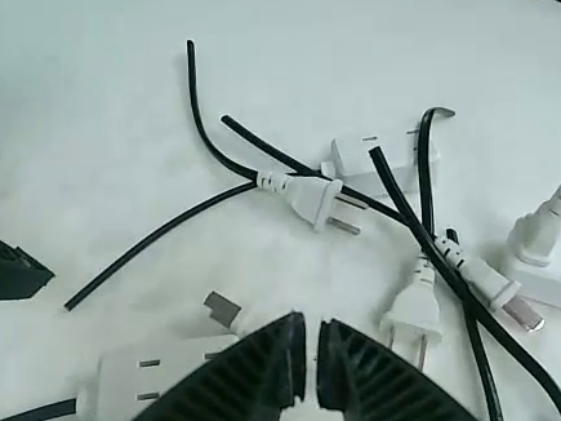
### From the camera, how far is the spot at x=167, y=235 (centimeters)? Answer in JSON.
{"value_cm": 26.2}

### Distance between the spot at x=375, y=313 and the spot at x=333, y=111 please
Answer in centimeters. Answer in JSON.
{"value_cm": 12.9}

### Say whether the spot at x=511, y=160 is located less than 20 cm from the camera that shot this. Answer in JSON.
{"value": false}

